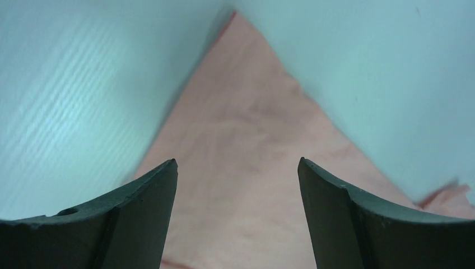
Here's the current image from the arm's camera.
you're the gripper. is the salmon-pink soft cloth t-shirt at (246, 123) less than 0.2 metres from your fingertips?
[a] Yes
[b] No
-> [a] Yes
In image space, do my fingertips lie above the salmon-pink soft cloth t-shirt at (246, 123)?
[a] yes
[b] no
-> [b] no
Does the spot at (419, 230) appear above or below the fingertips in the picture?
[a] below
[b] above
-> [a] below
